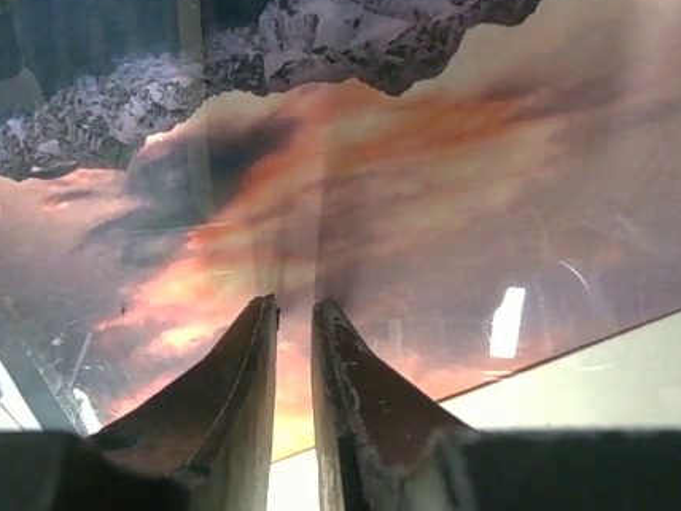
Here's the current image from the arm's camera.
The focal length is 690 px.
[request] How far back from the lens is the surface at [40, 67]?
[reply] 14 centimeters
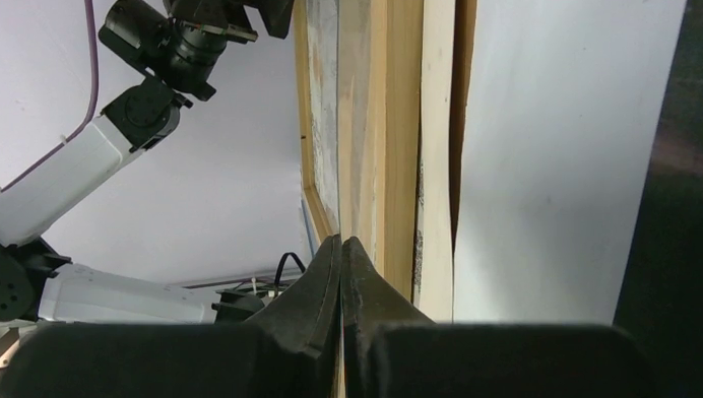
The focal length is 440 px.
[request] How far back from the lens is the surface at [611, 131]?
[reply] 9 centimeters
